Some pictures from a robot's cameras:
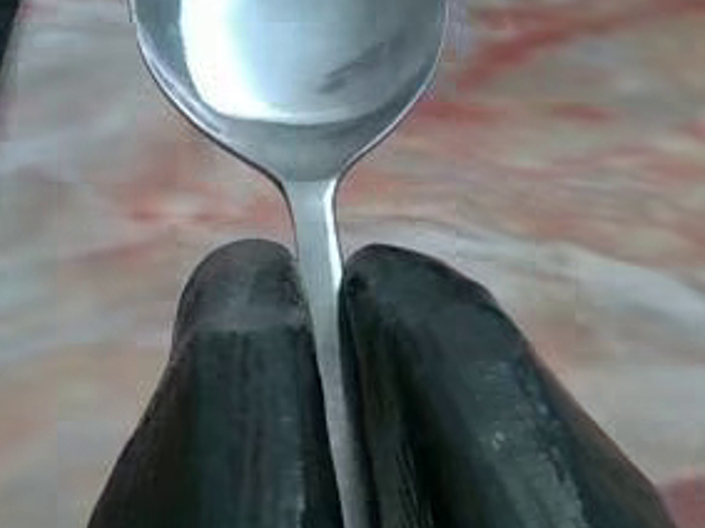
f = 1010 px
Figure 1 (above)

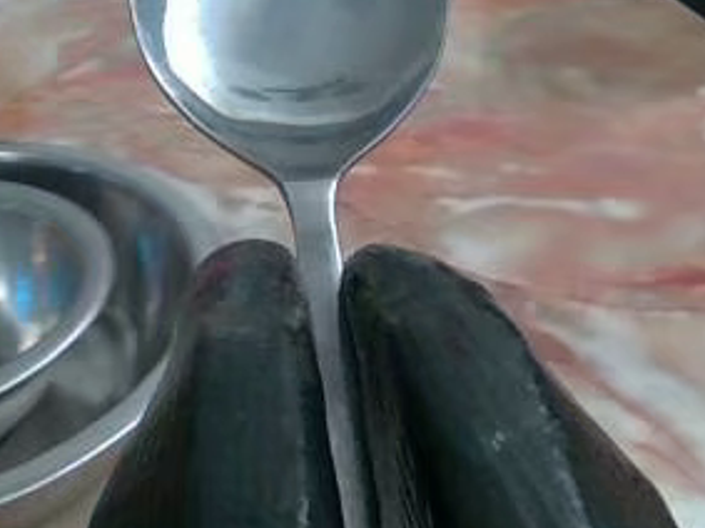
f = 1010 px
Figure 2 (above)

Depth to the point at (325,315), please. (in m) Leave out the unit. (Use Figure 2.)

0.105

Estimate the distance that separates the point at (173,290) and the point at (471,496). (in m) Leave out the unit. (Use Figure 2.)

0.184

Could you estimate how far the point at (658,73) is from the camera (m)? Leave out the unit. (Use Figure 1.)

0.448

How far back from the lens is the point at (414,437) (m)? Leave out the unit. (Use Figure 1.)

0.071

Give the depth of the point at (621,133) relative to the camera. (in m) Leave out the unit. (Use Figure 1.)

0.395

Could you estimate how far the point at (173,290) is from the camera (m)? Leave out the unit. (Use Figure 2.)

0.241

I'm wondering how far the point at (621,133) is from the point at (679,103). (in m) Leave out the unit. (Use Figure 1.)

0.042

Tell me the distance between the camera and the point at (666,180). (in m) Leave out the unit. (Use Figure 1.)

0.363

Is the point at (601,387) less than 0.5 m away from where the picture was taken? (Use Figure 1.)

yep

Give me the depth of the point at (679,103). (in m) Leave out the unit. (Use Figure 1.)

0.422

